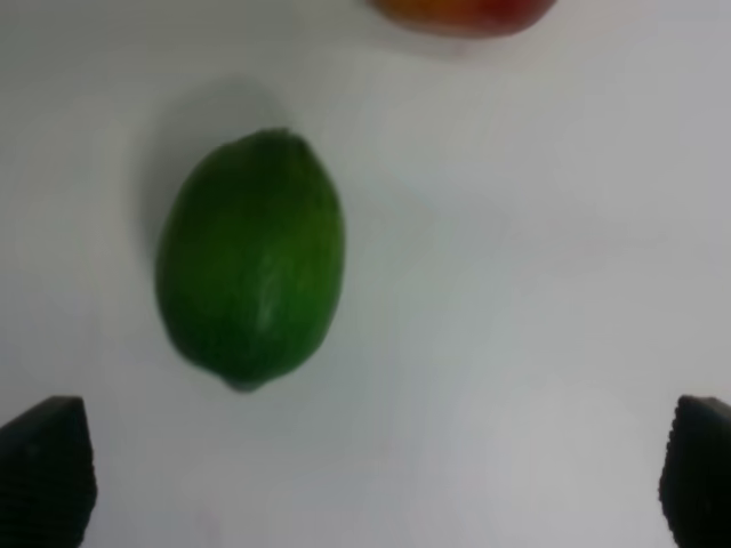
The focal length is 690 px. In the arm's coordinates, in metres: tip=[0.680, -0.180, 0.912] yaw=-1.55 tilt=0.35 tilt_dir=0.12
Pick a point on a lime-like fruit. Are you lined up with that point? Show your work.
Lime-like fruit: at (252, 258)
Going straight down, the gripper lands at: (373, 335)
Error right in the picture ≈ -0.035 m
Error up in the picture ≈ 0.031 m
Picture right, in the arm's axes = (cos(yaw), sin(yaw)) = (cos(-1.55), sin(-1.55)) = (0.021, -1.000)
Picture up, in the arm's axes = (-sin(yaw), cos(yaw)) = (1.000, 0.021)
Move = error right × picture right + error up × picture up = -0.035 × (0.021, -1.000) + 0.031 × (1.000, 0.021) = (0.030, 0.036) m
Goal = tip + move = (0.680, -0.180) + (0.030, 0.036) = (0.710, -0.144) m
Length of the move = √(0.030² + 0.036²) = 0.047 m
Lined up (within 0.02 m)? 0.047 ≥ 0.02, so no
